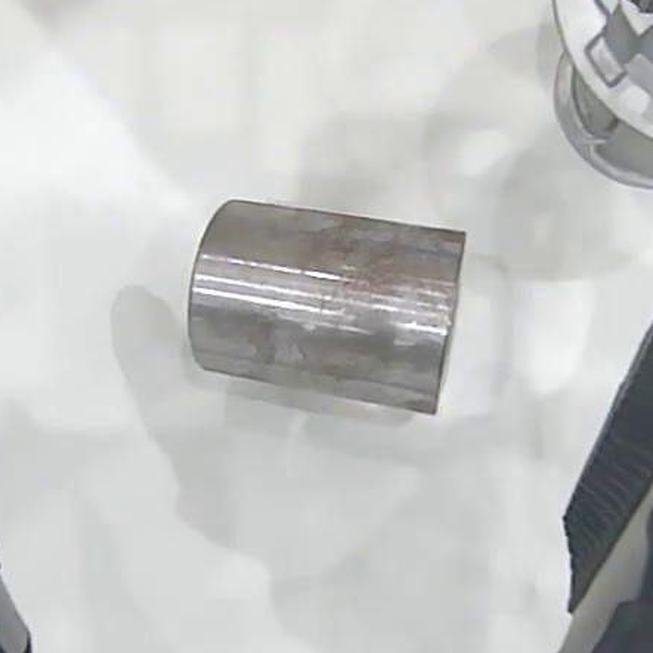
What is the true length of the short grey steel cylinder at pixel (296, 299), not its size in pixels?
Answer: 50 mm.
How far into the scene is the short grey steel cylinder at pixel (296, 299), counting from the camera?
Answer: Roughly 132 mm.
Does a 17 mm opening suffice to grasp the short grey steel cylinder at pixel (296, 299) across its width?
Answer: no
